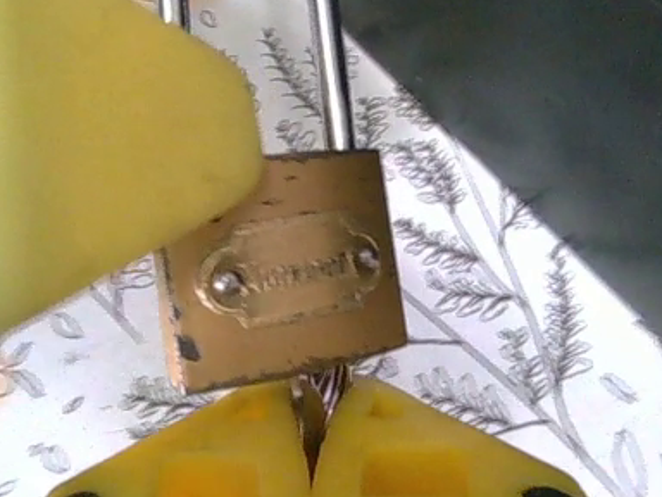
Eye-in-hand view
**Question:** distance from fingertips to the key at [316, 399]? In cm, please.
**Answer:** approx 1.3 cm

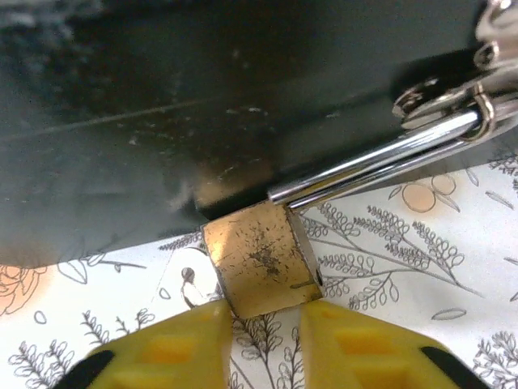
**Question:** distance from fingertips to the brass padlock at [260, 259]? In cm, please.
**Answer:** approx 2.1 cm

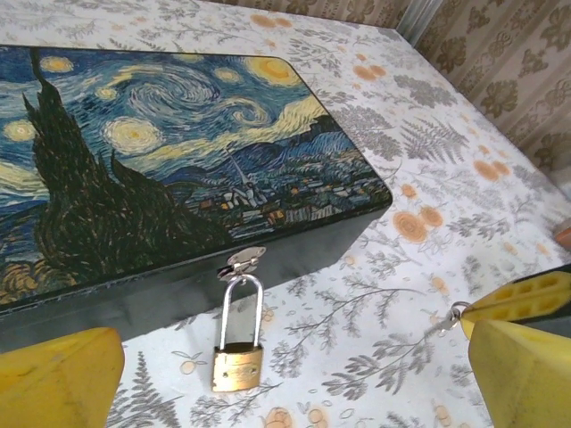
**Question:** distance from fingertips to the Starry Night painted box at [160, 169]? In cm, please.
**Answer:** approx 13.7 cm

